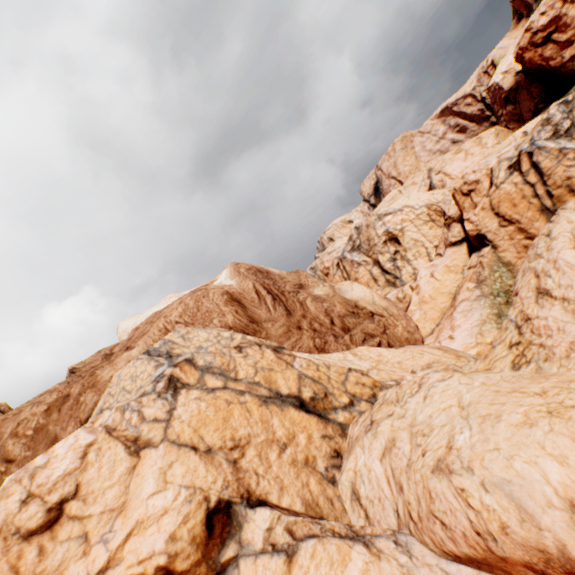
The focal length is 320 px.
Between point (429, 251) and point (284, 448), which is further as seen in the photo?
point (429, 251)

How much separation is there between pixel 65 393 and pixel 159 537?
11.1 meters

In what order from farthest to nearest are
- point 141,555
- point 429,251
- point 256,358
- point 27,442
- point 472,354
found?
point 429,251 → point 472,354 → point 27,442 → point 256,358 → point 141,555

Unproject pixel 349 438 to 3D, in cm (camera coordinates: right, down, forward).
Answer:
(166, 401, 856)

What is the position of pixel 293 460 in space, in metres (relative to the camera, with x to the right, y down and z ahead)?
(0.16, 4.13, 7.72)

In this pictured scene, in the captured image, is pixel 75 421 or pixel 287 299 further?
pixel 287 299

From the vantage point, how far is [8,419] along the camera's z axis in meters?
14.3

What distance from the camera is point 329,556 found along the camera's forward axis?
522cm

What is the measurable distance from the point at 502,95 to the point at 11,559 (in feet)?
257

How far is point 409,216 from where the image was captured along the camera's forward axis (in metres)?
39.2

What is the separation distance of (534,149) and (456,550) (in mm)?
22115

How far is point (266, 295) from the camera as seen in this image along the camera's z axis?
1629cm

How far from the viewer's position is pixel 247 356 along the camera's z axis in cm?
1014

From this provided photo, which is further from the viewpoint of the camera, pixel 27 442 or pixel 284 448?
pixel 27 442

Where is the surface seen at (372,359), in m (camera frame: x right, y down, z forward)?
(4.23, 3.58, 15.89)

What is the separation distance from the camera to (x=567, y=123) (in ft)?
60.3

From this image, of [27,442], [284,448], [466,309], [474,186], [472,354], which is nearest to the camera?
[284,448]

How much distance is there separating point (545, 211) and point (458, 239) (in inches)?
338

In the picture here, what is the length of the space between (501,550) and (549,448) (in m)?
1.41

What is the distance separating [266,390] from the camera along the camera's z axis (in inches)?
358

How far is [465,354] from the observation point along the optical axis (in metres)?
16.9

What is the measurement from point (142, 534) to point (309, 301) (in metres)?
13.3

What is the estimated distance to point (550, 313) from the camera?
20.3 feet
